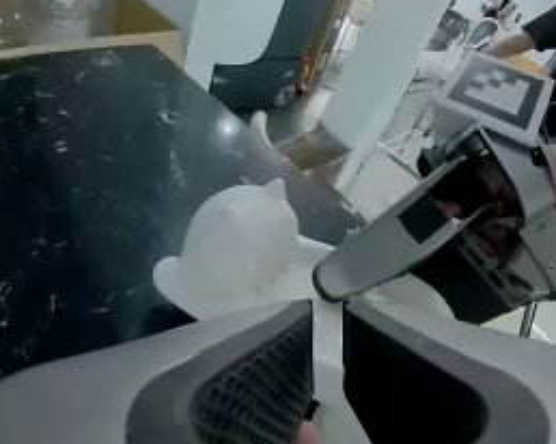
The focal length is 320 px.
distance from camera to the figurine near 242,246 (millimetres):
174
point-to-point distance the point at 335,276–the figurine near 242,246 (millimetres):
50
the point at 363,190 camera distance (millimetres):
1769
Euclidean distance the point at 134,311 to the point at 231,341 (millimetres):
129
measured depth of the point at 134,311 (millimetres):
194
